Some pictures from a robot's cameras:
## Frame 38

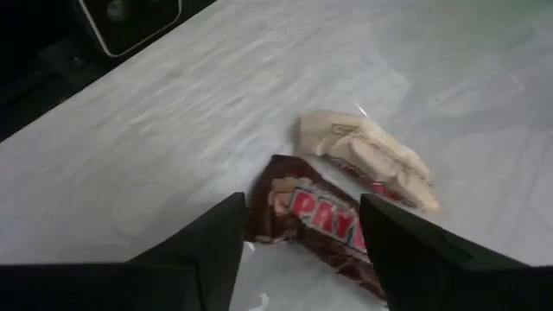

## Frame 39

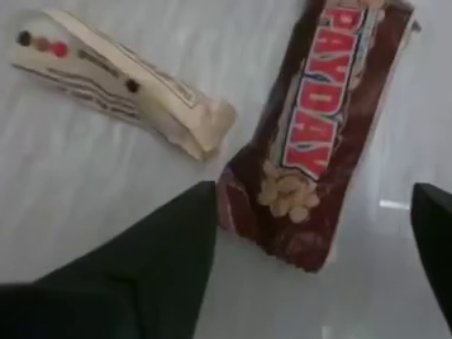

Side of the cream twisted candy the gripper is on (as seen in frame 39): right
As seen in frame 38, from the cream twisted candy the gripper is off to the left.
